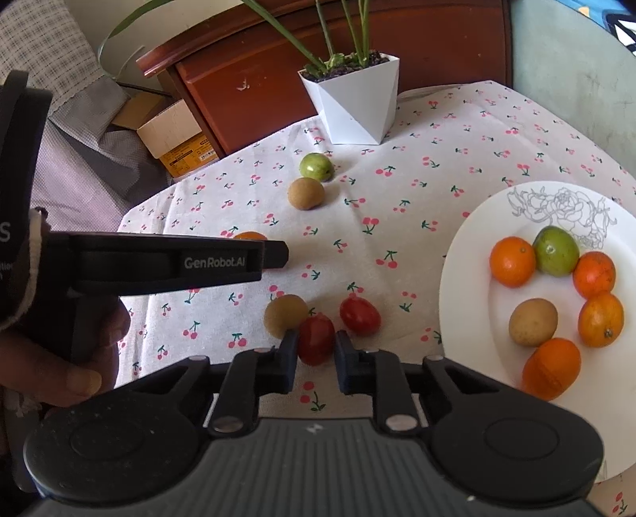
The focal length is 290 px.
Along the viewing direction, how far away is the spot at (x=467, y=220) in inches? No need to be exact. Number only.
7
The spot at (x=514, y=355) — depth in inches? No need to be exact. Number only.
5
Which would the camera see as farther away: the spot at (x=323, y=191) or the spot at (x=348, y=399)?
spot at (x=323, y=191)
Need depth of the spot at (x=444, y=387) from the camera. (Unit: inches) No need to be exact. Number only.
3
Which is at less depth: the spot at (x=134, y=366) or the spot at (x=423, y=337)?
spot at (x=423, y=337)
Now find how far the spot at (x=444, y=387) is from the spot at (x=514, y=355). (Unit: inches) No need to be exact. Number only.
4
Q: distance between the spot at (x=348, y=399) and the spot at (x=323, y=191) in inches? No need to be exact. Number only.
6
